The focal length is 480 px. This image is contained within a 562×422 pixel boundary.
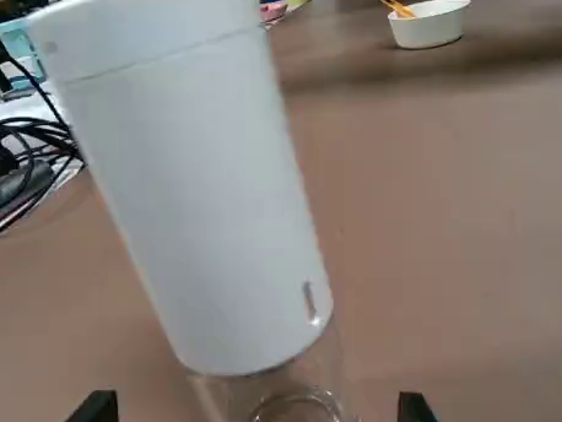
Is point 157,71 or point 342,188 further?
point 342,188

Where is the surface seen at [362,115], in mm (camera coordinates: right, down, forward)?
(89, -103, 524)

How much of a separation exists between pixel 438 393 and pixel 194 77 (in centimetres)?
16.9

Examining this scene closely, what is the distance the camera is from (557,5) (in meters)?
0.756

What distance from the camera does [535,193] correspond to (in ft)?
1.058

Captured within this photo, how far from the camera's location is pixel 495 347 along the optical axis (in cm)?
21.9

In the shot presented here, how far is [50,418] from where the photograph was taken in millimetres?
243

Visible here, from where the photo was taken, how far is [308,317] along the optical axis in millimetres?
150

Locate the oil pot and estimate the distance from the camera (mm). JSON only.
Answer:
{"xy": [225, 212], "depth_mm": 128}

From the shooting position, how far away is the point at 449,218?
320mm

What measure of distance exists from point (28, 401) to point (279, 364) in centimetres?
18.5

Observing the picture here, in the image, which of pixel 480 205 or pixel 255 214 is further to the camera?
pixel 480 205

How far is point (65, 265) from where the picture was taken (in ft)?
1.266

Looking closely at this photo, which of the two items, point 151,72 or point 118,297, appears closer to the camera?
point 151,72

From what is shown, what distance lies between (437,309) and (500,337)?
35 mm

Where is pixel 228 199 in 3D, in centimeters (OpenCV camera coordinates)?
(-1.4, -0.3, 12.8)

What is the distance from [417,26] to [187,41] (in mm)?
662

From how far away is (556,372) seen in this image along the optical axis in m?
0.200
